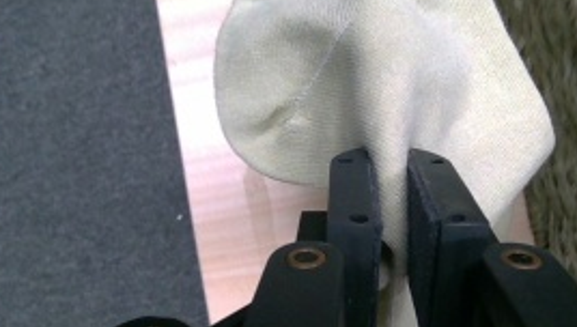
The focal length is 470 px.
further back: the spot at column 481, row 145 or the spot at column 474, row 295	the spot at column 481, row 145
